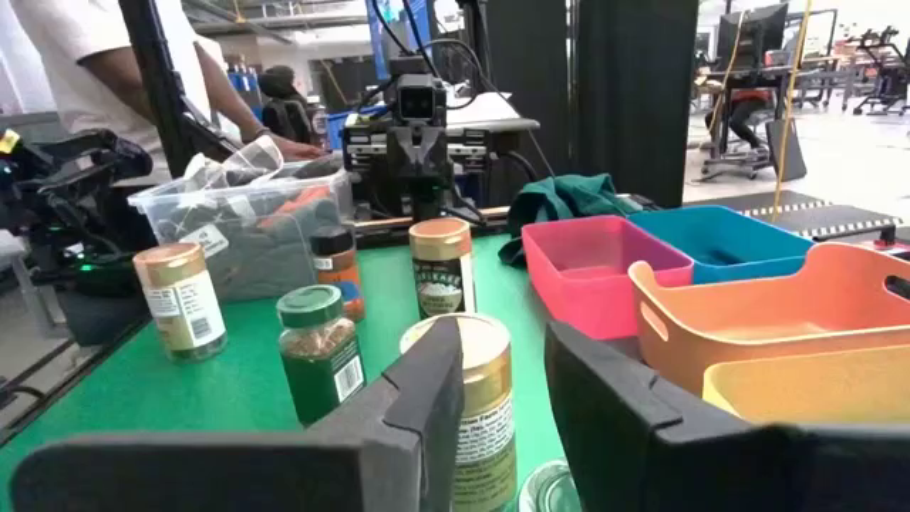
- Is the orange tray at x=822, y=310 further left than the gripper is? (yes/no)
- no
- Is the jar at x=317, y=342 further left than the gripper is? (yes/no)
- yes
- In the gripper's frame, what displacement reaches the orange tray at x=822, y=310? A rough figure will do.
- right 12 in / down 5 in / forward 11 in
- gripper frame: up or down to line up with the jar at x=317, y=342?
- down
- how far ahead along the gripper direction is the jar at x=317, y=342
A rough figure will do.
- 7 in
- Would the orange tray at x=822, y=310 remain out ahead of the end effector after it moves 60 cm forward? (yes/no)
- no
